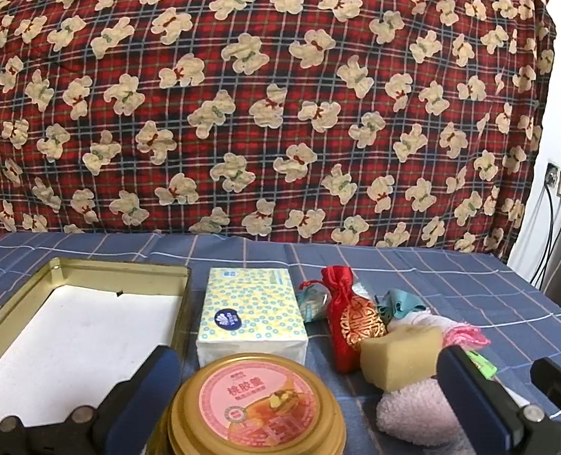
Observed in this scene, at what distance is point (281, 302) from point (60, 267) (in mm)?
277

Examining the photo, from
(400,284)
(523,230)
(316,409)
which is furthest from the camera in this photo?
(523,230)

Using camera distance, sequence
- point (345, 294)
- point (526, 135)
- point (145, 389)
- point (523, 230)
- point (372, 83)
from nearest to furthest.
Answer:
point (145, 389)
point (345, 294)
point (372, 83)
point (526, 135)
point (523, 230)

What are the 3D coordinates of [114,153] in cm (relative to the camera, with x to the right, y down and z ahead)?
(-28.5, -13.2, 46.7)

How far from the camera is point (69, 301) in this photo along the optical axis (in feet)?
0.979

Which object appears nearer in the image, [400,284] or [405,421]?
[405,421]

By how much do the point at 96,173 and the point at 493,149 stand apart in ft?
2.709

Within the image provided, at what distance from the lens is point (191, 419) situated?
0.149 m

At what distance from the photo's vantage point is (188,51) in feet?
1.399

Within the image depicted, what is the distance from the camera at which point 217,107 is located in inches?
18.45

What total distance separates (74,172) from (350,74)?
0.515 metres

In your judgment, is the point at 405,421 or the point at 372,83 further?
the point at 372,83

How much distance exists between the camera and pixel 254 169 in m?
0.525

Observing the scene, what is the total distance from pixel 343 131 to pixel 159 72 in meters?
0.332

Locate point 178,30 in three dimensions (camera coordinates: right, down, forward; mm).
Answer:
(-171, -323, 410)

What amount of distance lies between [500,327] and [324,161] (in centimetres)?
40.6

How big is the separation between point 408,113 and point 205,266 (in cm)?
46.6

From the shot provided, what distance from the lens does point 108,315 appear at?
0.293 m

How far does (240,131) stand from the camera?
0.493 metres

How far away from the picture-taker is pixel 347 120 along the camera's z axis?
0.519 metres

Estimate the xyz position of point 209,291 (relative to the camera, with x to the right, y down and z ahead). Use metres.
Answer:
(-0.070, 0.061, 0.292)

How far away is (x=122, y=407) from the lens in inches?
2.74

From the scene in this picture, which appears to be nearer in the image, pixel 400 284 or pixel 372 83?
pixel 400 284
